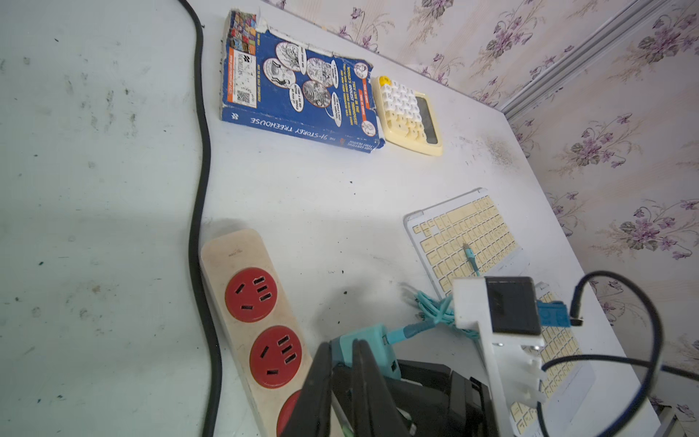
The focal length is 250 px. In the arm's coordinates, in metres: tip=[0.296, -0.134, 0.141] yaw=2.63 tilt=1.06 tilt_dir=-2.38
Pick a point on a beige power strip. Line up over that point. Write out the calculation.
Beige power strip: pixel (263, 331)
Going straight down, the gripper lands at: (281, 359)
Offset right in the image ~ -0.015 m
Offset up in the image ~ 0.017 m
Image right, in the arm's axes = (cos(yaw), sin(yaw)) = (cos(2.63), sin(2.63)) = (-0.872, 0.490)
Image up, in the arm's axes = (-sin(yaw), cos(yaw)) = (-0.490, -0.872)
Move = offset right * image right + offset up * image up = -0.015 * (-0.872, 0.490) + 0.017 * (-0.490, -0.872) = (0.005, -0.022) m
New position = tip + move = (0.296, -0.134) + (0.005, -0.022) = (0.301, -0.156) m
Distance to move = sqrt(0.005**2 + (-0.022)**2) = 0.023 m
Lined up to begin with (within 0.02 m)? 0.023 >= 0.02, so no
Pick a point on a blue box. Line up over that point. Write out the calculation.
Blue box: pixel (295, 90)
Going straight down, the gripper lands at: (281, 359)
Offset right in the image ~ -0.019 m (as if seen from straight overhead; perspective puts the point's pixel right of the landing spot)
Offset up in the image ~ 0.260 m
Image right, in the arm's axes = (cos(yaw), sin(yaw)) = (cos(2.63), sin(2.63)) = (-0.872, 0.490)
Image up, in the arm's axes = (-sin(yaw), cos(yaw)) = (-0.490, -0.872)
Move = offset right * image right + offset up * image up = -0.019 * (-0.872, 0.490) + 0.260 * (-0.490, -0.872) = (-0.111, -0.236) m
New position = tip + move = (0.296, -0.134) + (-0.111, -0.236) = (0.185, -0.370) m
Distance to move = sqrt((-0.111)**2 + (-0.236)**2) = 0.261 m
Lined up to begin with (within 0.02 m)? 0.261 >= 0.02, so no
